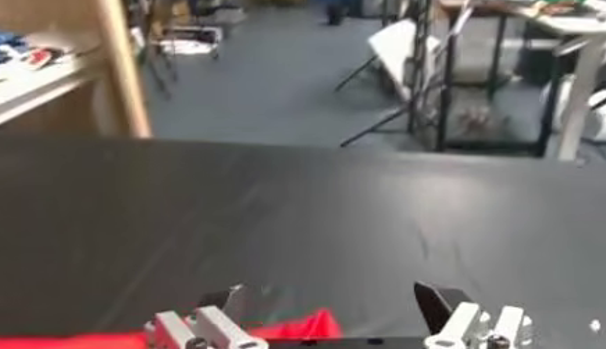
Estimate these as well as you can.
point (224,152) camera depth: 23 inches.
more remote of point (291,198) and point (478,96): Point (478,96).
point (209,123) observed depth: 118 inches.
